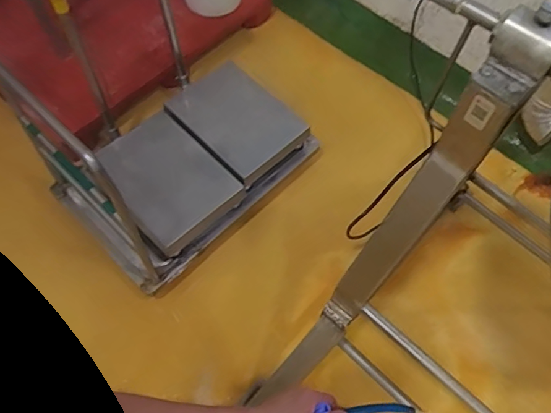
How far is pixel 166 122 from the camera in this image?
5.219 ft

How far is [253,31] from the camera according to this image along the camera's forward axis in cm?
209.6

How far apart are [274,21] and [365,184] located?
36.13 inches

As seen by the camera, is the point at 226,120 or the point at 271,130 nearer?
the point at 226,120

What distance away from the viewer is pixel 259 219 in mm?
1709

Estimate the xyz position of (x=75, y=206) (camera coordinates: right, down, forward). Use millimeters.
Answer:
(-614, 1, 1464)

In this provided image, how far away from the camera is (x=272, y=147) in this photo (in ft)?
6.704

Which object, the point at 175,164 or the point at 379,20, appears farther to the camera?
the point at 379,20

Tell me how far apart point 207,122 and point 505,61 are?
113.6cm

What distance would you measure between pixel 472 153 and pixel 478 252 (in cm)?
101.1

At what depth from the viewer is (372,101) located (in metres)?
2.086

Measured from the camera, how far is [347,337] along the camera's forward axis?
1435 millimetres

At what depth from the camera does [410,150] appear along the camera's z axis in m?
1.735

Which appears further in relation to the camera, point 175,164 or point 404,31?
point 404,31

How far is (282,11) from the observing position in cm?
208.2

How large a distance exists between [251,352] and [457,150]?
1042 mm

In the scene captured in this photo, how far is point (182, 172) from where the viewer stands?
1555 millimetres

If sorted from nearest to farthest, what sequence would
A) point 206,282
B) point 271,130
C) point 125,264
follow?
point 125,264, point 206,282, point 271,130

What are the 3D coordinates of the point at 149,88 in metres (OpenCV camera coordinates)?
(-0.474, -0.446, 1.779)

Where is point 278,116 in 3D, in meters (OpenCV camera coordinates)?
(0.013, -0.368, 1.915)

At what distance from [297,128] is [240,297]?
0.796 metres

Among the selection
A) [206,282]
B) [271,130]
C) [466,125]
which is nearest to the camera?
[466,125]

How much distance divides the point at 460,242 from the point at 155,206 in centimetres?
109.4
